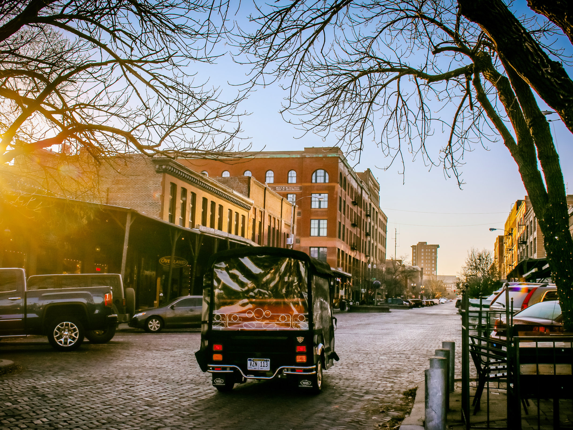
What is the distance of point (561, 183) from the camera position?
819 cm

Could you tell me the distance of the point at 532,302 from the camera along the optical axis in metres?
14.9

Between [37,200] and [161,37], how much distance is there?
1421cm

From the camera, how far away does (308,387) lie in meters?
9.32

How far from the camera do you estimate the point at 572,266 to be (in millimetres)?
8184

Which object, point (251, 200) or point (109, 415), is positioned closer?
point (109, 415)

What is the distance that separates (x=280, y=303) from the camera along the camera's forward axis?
9015 mm

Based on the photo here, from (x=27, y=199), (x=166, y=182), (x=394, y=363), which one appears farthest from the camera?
(x=166, y=182)

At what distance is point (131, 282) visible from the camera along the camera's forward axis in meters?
30.2

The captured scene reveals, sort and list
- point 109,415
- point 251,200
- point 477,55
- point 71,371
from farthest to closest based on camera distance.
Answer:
point 251,200
point 71,371
point 477,55
point 109,415

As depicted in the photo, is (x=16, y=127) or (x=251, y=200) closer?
(x=16, y=127)

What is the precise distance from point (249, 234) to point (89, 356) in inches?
1409

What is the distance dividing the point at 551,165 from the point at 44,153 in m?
10.0

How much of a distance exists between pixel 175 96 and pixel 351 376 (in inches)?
244

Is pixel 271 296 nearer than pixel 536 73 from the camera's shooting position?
No

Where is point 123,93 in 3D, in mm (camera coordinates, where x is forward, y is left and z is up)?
(10702, 3021, 2261)

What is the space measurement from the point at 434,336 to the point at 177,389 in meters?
15.0

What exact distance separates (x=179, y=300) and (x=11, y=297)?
29.3 ft

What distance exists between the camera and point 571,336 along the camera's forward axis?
552 cm

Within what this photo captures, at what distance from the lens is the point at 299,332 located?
345 inches

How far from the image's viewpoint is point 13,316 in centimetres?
1390

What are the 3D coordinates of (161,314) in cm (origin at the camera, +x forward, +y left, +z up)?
(2178, 472, -374)

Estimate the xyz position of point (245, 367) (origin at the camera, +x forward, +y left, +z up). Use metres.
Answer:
(8.79, 0.62, -2.32)
